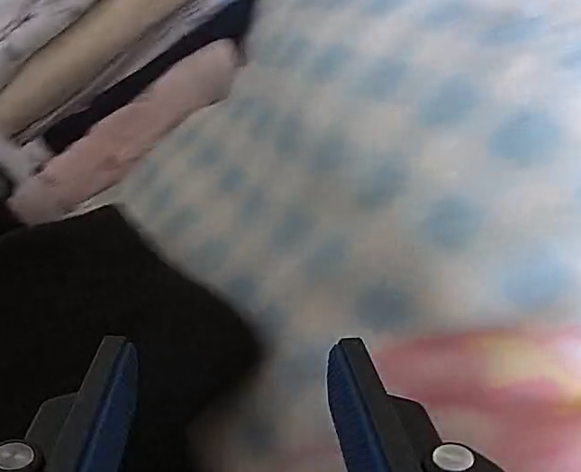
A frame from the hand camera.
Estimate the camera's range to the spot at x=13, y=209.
around 303 millimeters
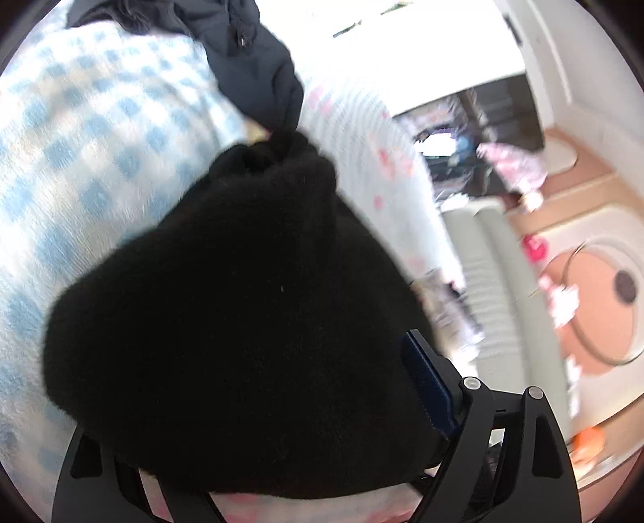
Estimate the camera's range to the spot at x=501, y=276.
around 969 millimeters
